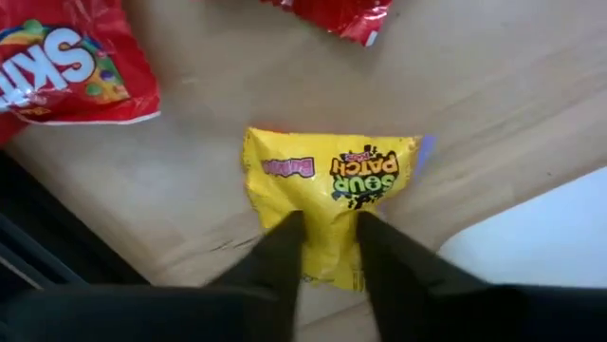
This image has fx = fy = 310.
Input: What is the depth value of the red packet at (65, 62)?
Output: approximately 3.6 in
Input: What is the depth value of point (312, 101)?
Output: approximately 4.3 in
Input: What is the depth value of point (505, 180)?
Output: approximately 4.9 in
Input: What is the depth value of the yellow candy packet at (331, 194)?
Output: approximately 4.0 in
Input: What is the depth value of point (385, 162)?
Output: approximately 4.0 in
Input: What is the depth value of point (419, 92)?
Output: approximately 4.3 in
Input: Is point (412, 197) in front of point (400, 273), as seen from the camera? (yes/no)
Output: no
